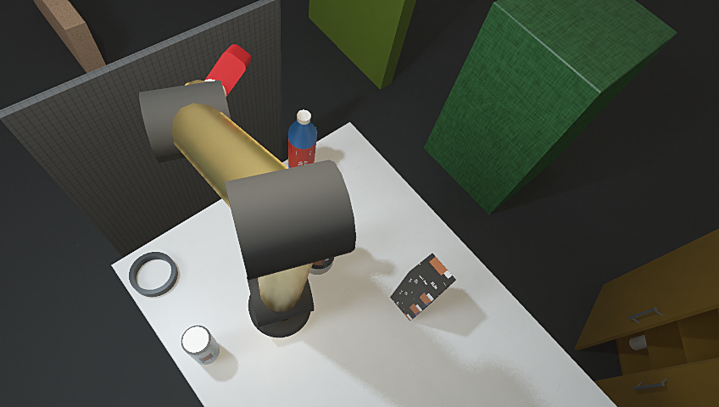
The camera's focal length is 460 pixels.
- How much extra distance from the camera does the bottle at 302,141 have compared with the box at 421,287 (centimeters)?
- 15.2cm
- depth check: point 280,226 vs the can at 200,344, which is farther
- the can at 200,344
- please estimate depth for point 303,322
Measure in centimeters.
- 98.2cm
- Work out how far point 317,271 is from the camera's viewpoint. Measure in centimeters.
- 104.7cm
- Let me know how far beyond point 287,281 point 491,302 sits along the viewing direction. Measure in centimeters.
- 48.6cm
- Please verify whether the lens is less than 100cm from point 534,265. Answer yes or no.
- no
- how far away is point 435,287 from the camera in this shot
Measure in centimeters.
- 89.5cm
